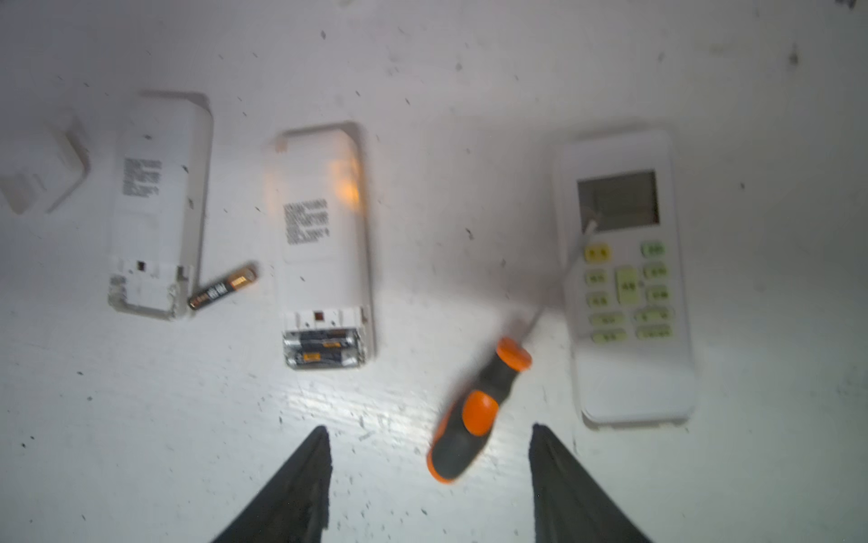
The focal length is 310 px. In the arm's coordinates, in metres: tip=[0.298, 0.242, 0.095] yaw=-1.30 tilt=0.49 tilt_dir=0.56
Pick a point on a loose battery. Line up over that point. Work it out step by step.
Loose battery: at (223, 286)
Spot straight below the gripper: (451, 359)
Error right in the picture: about -0.137 m
Error up in the picture: about 0.039 m
Picture right, in the arm's axes = (cos(yaw), sin(yaw)) = (cos(-1.30), sin(-1.30)) = (0.267, -0.964)
Picture up, in the arm's axes = (-sin(yaw), cos(yaw)) = (0.964, 0.267)
Move = error right * picture right + error up * picture up = -0.137 * (0.267, -0.964) + 0.039 * (0.964, 0.267) = (0.001, 0.142) m
Goal = tip + move = (0.298, 0.242) + (0.001, 0.142) = (0.299, 0.384) m
Length of the move = sqrt(0.001^2 + 0.142^2) = 0.142 m
Lined up to begin with (within 0.02 m)? 0.142 >= 0.02, so no
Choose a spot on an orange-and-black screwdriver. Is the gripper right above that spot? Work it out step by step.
Orange-and-black screwdriver: at (474, 413)
Spot straight below the gripper: (451, 359)
Error right in the picture: about 0.013 m
Error up in the picture: about -0.019 m
Picture right, in the arm's axes = (cos(yaw), sin(yaw)) = (cos(-1.30), sin(-1.30)) = (0.267, -0.964)
Picture up, in the arm's axes = (-sin(yaw), cos(yaw)) = (0.964, 0.267)
Move = error right * picture right + error up * picture up = 0.013 * (0.267, -0.964) + (-0.019) * (0.964, 0.267) = (-0.015, -0.018) m
Goal = tip + move = (0.298, 0.242) + (-0.015, -0.018) = (0.283, 0.224) m
Length of the move = sqrt((-0.015)^2 + (-0.018)^2) = 0.023 m
Lined up (within 0.02 m)? 0.023 >= 0.02, so no
